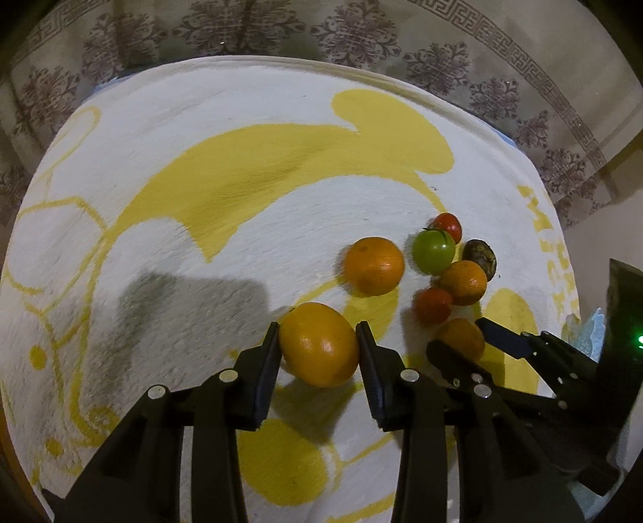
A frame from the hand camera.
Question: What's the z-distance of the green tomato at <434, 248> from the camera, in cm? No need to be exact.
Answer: Approximately 16 cm.

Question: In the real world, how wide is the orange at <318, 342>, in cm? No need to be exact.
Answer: Approximately 3 cm.

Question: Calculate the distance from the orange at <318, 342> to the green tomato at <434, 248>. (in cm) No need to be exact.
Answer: Approximately 11 cm.

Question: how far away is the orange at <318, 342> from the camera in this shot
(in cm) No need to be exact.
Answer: Approximately 10 cm.

